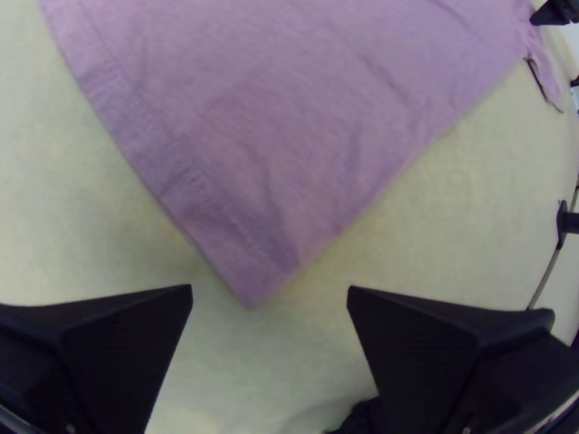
Operator: What depth does the camera see the spot at (377, 267) at? Give it in centimeters. Number only.
Robot: 15.7
Operator: distance from camera to the spot at (244, 114)? Give it in centimeters. Number only.
Robot: 13.4
Operator: Which of these two is further from the camera: the spot at (266, 12), the spot at (478, 94)?
Robot: spot at (478, 94)
Operator: For this image, is the spot at (47, 157) less than 5 cm away from the camera? (yes/no)
Robot: No.
Operator: What's the camera depth reading for the spot at (278, 18)? Give it in centimeters. Number only.
Robot: 13.6
Operator: At what distance from the camera does the spot at (388, 374) appear? Give it in centimeters. Number only.
Robot: 7.7
